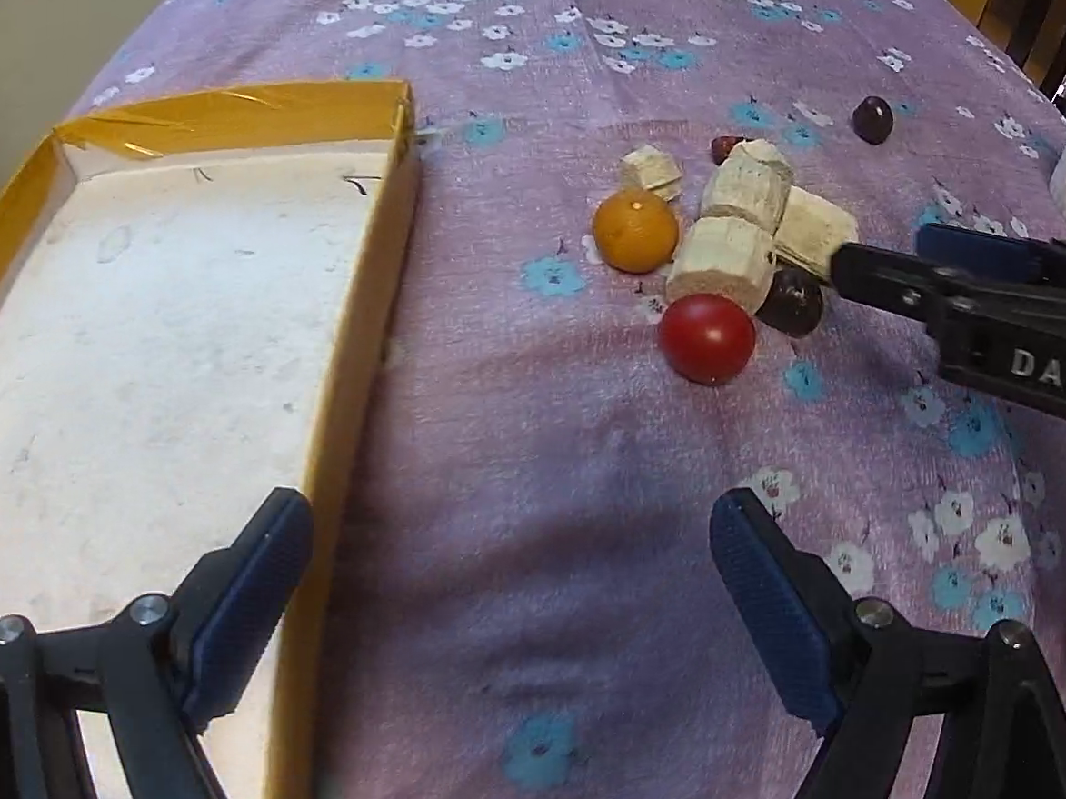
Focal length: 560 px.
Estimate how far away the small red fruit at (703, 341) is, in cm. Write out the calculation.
Physical size ≈ 2.9 cm
Edge pixels: (686, 377), (725, 298)
Size in pixels = √((725 - 686)² + (377 - 298)²) = 88 px
Distance from the camera = focal length × physical size / size in pixels = 560 × 2.9 / 88 = 18.5 cm
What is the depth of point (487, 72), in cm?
29.4
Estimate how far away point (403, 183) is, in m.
0.212
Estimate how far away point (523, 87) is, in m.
0.281
